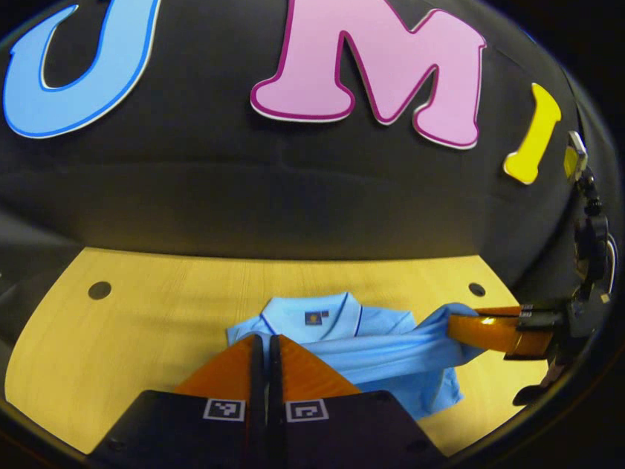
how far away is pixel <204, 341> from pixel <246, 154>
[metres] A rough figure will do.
roughly 0.31 m
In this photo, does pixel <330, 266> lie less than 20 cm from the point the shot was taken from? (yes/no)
no
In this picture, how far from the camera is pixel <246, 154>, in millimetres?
roughly 270 mm
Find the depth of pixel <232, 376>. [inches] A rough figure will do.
roughly 3 in
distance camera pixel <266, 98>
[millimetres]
roughly 217 mm
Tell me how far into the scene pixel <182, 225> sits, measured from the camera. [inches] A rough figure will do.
roughly 14 in
